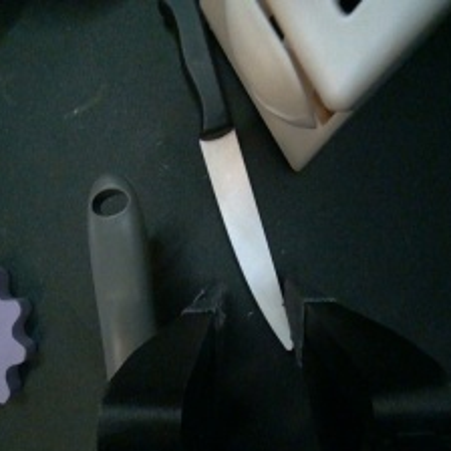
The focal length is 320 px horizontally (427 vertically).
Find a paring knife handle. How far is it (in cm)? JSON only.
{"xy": [198, 59], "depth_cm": 14.2}
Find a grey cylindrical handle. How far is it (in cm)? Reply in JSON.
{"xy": [119, 244], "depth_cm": 11.7}
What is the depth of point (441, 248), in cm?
15.0
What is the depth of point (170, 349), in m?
0.090
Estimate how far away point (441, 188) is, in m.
0.150
